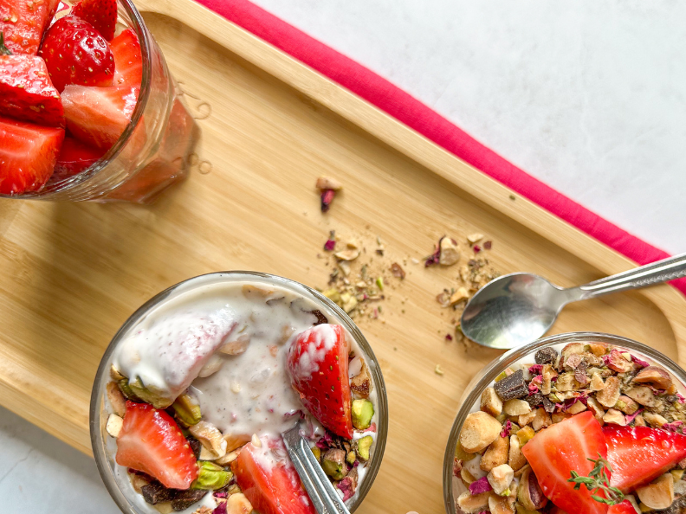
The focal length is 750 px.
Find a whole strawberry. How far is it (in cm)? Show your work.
Position in the image: (77, 54)
Opposite edges: (48, 28), (110, 85)
Size in the image = sqrt((110 - 48)^2 + (85 - 28)^2) = 84 px
True size: about 2.5 cm
Depth = focal length * true size / size in the image = 750 * 2.5 / 84 = 22.3 cm
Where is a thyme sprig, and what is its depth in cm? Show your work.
Position in the image: (598, 483)
Opposite edges: (572, 471), (621, 502)
Size in the image = sqrt((621 - 572)^2 + (502 - 471)^2) = 58 px
True size: about 1.7 cm
Depth = focal length * true size / size in the image = 750 * 1.7 / 58 = 22.0 cm
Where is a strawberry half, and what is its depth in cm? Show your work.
Position in the image: (323, 375)
Opposite edges: (313, 327), (337, 434)
Size in the image = sqrt((337 - 313)^2 + (434 - 327)^2) = 110 px
True size: about 3.5 cm
Depth = focal length * true size / size in the image = 750 * 3.5 / 110 = 23.9 cm
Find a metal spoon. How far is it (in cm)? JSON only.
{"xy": [546, 300], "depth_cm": 27.9}
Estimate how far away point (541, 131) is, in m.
0.313
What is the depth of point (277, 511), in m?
0.239
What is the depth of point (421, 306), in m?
0.278
